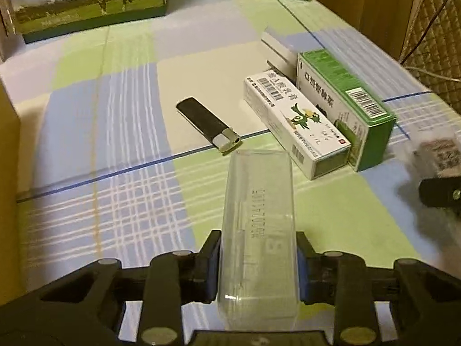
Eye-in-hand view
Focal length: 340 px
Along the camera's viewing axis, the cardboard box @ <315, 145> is 278mm out.
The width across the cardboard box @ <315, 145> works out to 44mm.
